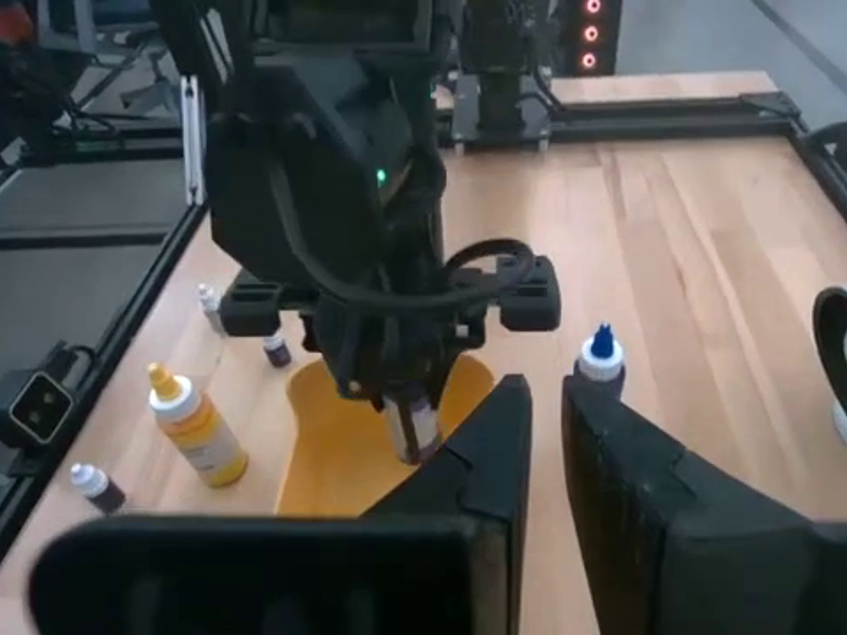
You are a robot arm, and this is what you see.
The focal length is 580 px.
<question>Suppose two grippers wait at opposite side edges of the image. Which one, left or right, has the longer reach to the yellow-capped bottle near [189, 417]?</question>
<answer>right</answer>
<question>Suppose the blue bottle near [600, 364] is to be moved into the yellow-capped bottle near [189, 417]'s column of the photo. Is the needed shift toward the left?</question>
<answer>yes</answer>
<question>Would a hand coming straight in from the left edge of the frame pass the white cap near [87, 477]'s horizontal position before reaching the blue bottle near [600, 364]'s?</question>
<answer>yes</answer>
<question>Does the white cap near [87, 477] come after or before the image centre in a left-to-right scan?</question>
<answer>before</answer>
